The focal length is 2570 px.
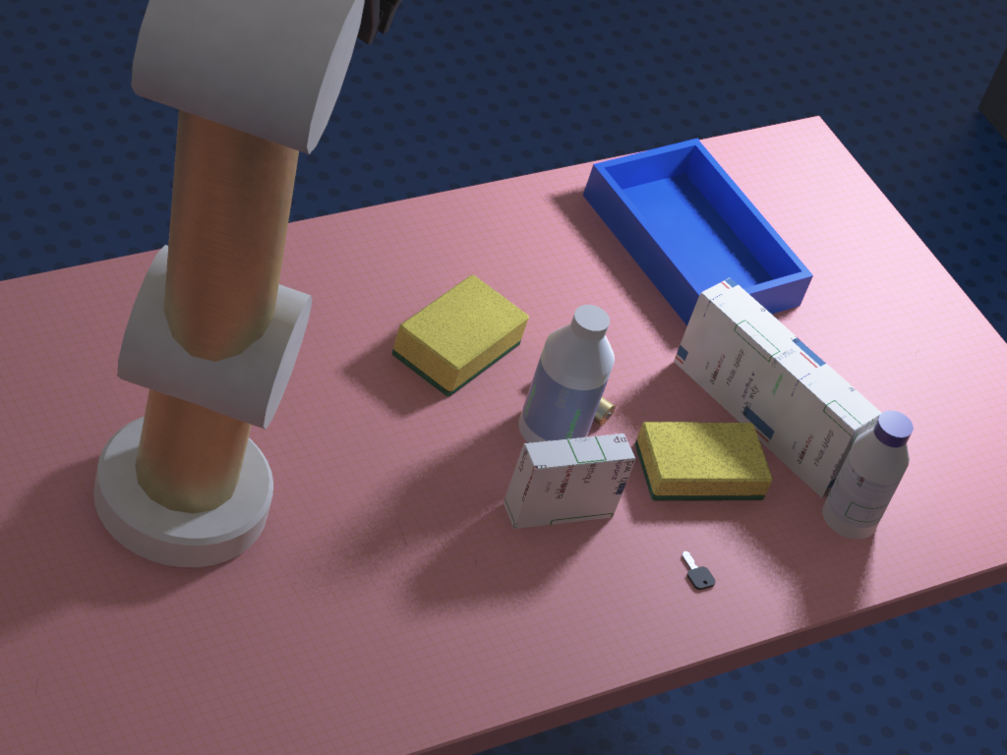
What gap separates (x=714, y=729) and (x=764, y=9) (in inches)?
56.04

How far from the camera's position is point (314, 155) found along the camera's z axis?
355.1 cm

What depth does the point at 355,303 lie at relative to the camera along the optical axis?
2.25 m

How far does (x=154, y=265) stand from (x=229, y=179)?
0.779 feet

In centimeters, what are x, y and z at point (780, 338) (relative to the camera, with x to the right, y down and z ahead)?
(23.8, -3.3, 221.4)

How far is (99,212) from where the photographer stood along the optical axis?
3378 millimetres

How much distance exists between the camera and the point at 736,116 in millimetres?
3824

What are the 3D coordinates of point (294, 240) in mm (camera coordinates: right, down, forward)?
(-186, -122, 2291)

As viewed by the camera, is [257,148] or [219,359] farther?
[219,359]

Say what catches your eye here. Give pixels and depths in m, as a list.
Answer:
- box (774, 383): 2.206 m

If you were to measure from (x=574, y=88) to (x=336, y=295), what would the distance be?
158.7 centimetres

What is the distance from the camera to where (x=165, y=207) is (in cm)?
341.2

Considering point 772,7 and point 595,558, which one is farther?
point 772,7

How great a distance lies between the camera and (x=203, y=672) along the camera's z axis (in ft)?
6.38

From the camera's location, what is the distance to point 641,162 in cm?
242.0

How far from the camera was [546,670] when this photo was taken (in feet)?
6.62

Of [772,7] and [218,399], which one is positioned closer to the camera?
[218,399]

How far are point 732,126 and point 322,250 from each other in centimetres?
161.6
